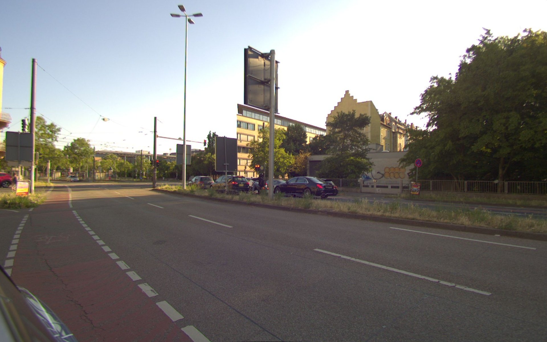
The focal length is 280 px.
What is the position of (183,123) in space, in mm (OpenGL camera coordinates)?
(-6988, 3681, -23286)

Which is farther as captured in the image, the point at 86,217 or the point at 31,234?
the point at 86,217

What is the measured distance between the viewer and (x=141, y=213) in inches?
444

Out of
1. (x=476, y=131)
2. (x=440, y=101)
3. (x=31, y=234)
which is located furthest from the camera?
(x=440, y=101)

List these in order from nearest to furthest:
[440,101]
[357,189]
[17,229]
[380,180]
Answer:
1. [17,229]
2. [440,101]
3. [357,189]
4. [380,180]

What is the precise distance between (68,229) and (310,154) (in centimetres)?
5011

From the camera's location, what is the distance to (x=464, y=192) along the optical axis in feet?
71.4

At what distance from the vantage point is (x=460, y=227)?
7.32 meters

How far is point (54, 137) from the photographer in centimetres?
4963

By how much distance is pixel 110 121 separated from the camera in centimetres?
3421

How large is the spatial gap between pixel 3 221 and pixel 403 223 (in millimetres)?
13029

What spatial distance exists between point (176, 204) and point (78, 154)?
75.2m

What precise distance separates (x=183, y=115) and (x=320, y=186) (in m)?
12.6

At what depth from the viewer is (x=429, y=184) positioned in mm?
25698

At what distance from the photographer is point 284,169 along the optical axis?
1808 inches

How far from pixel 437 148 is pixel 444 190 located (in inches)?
300

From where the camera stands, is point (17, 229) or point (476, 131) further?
point (476, 131)

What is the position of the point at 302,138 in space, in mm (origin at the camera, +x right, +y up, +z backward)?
(6625, 6029, -56082)

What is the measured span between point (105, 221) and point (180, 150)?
14475 millimetres

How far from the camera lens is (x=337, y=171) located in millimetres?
30637

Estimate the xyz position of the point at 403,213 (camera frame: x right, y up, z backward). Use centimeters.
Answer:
(433, -134, -915)

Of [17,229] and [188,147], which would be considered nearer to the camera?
[17,229]

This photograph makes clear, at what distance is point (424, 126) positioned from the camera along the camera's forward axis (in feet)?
82.8
